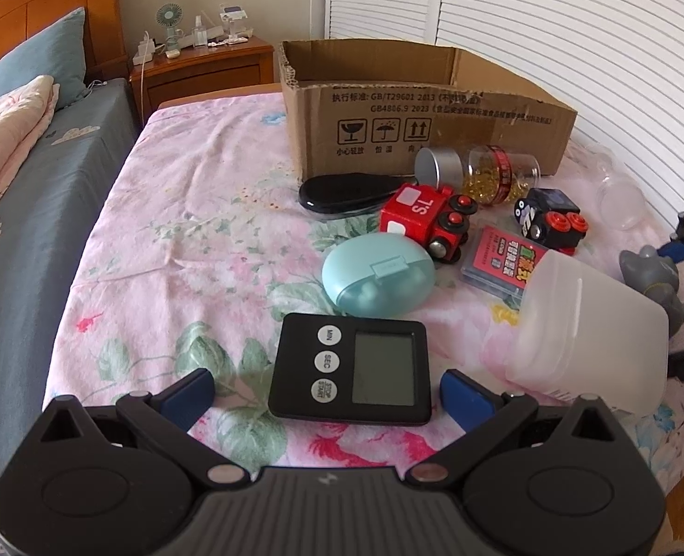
- At what distance from the camera does the open cardboard box at pixel 424,117 appear? Report lengths in millimeters. Roughly is fine. Write numbers in words.
- Two hundred twenty-two millimetres
- closer one? point 151,78 / point 166,348
- Point 166,348
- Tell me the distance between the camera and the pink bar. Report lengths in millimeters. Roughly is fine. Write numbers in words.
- Not in this picture
- So is the black digital timer further from the camera than 110 millimetres, would you say?
- Yes
- I want to know how far the mint round case is from the camera. Report lengths in millimeters. Roughly is fine. Write numbers in words.
- One hundred sixty-six millimetres
